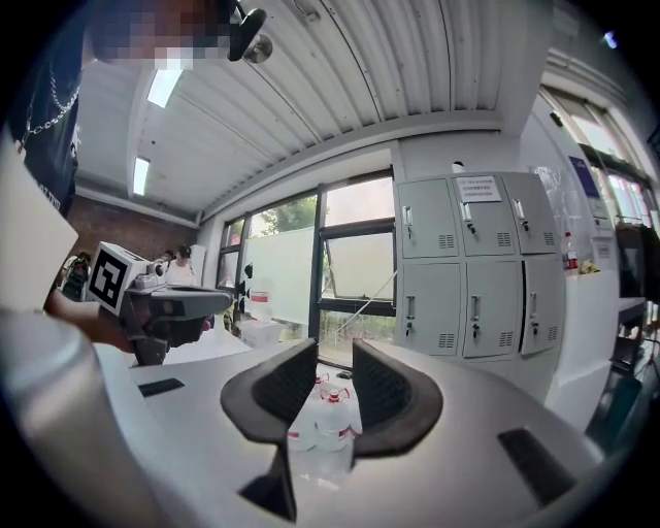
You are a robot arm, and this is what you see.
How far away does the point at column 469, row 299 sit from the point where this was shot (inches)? 21 in.
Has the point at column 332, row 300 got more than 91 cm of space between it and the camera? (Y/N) Y.
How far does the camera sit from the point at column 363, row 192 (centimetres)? 180 cm.
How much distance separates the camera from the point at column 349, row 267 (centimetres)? 179 cm.
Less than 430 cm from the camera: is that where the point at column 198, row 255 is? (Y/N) Y.
